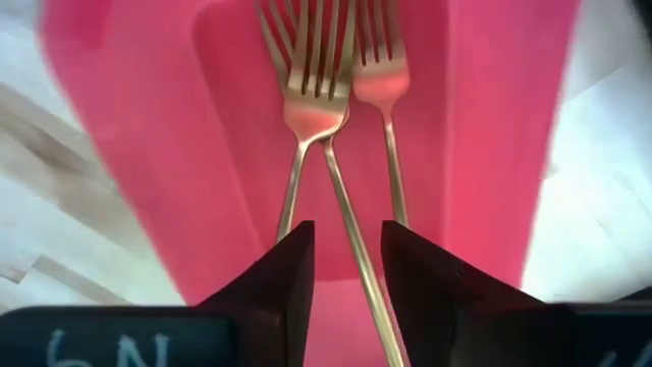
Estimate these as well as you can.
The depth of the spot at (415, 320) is 8 cm.
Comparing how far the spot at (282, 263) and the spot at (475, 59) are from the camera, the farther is the spot at (475, 59).
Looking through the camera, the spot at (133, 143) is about 17 cm away.
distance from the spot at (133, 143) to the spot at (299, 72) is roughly 10 cm
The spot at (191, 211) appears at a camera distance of 19 cm.
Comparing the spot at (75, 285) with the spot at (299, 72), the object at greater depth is the spot at (75, 285).
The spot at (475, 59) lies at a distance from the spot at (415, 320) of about 12 cm.
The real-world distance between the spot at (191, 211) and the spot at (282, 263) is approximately 14 cm.
